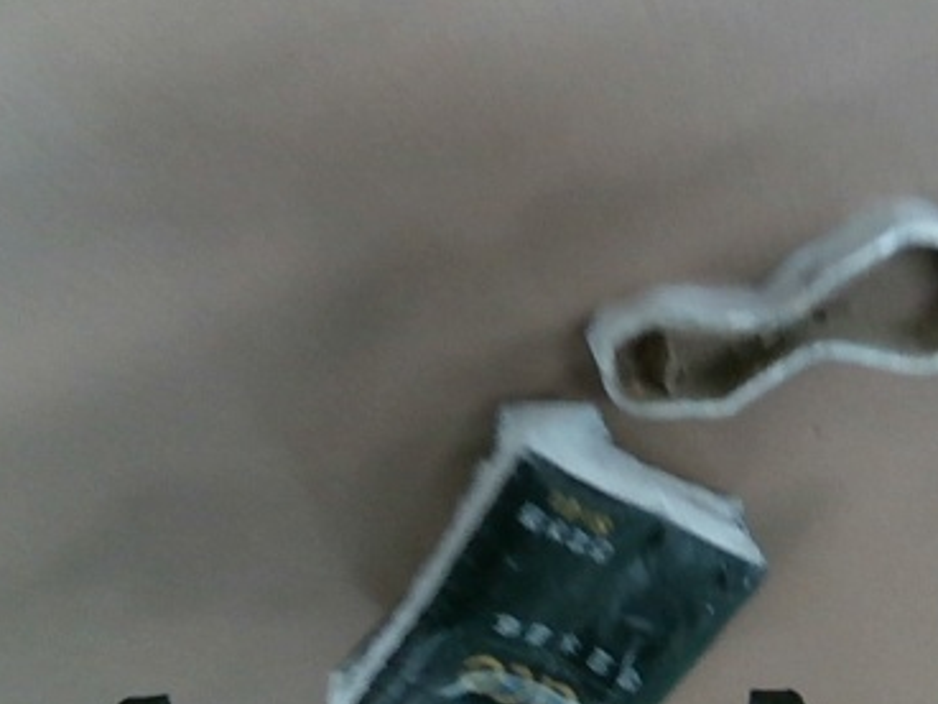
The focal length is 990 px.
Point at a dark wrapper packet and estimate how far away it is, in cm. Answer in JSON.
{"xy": [587, 572], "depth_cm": 17.8}
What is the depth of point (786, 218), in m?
0.18
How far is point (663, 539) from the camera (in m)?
0.18
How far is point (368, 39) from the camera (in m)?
0.17
